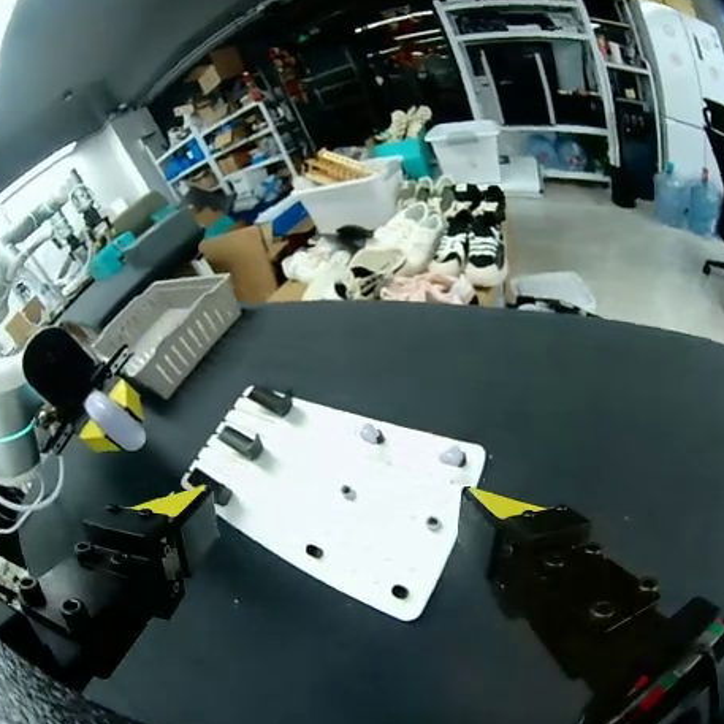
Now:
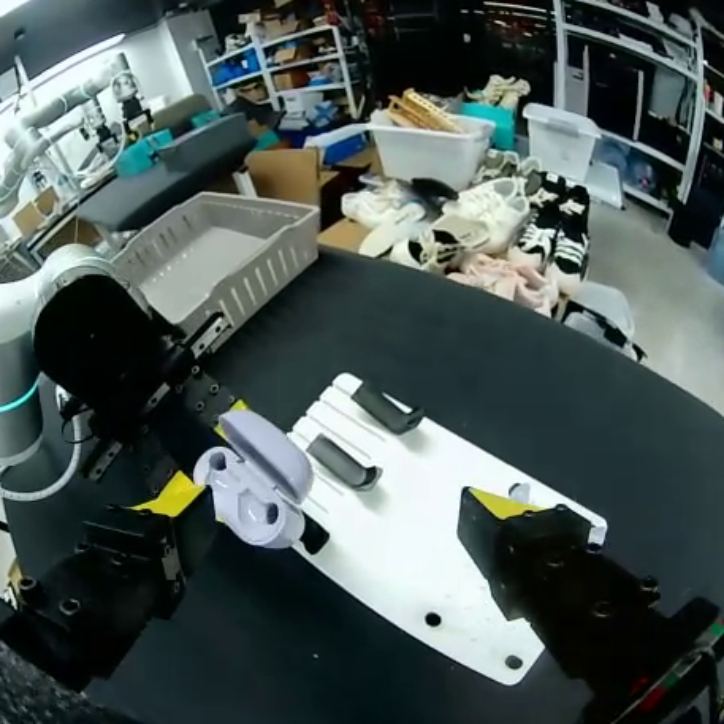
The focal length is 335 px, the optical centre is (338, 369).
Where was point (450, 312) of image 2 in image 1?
[332, 323]
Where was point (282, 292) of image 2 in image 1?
[216, 344]
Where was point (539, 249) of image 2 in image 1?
[454, 255]
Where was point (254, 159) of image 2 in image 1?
[207, 245]
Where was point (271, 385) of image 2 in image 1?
[206, 409]
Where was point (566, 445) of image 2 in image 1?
[432, 393]
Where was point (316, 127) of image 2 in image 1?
[265, 203]
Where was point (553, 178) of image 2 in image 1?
[462, 187]
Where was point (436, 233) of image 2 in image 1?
[354, 270]
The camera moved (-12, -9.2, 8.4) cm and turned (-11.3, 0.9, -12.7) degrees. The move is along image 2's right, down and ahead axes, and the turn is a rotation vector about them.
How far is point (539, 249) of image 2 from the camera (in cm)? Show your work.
In image 1: (454, 255)
Lens distortion: too large to triangulate
Estimated depth: about 67.5 cm
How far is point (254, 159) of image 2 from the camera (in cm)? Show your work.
In image 1: (207, 245)
Lens distortion: too large to triangulate
Estimated depth: about 138.9 cm
